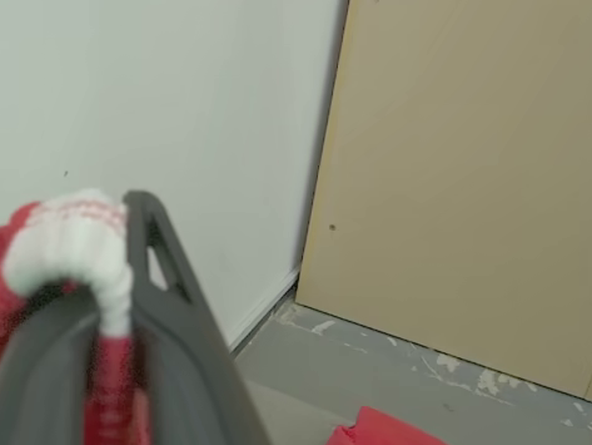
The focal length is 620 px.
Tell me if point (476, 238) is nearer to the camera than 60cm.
No.
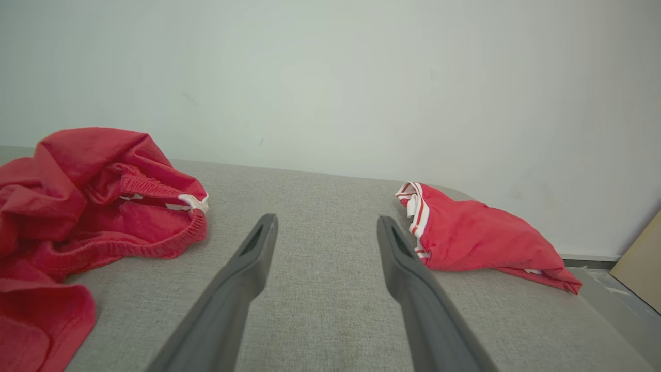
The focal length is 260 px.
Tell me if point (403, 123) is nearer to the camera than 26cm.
No.
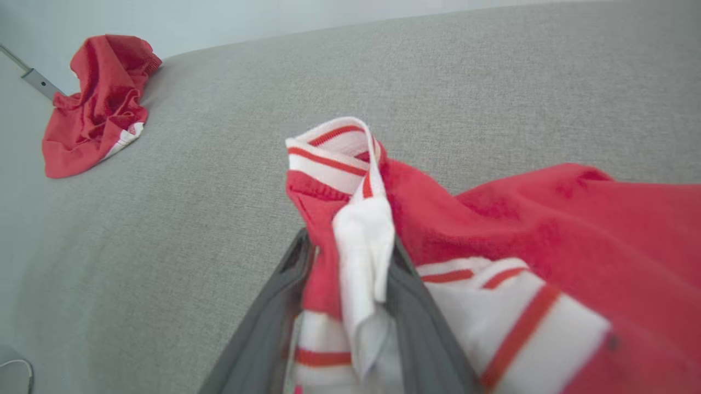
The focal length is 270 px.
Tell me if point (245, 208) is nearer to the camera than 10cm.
No.
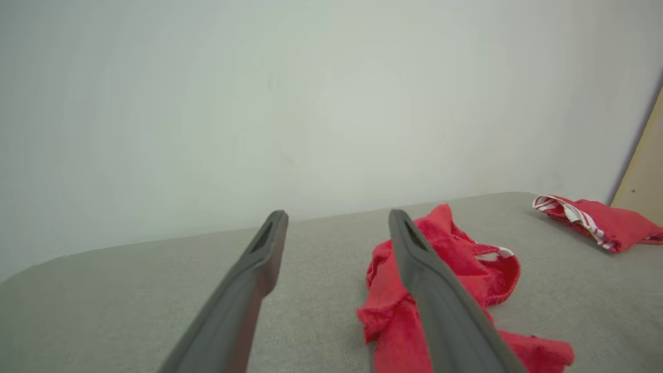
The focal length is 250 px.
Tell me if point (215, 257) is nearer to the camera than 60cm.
Yes.
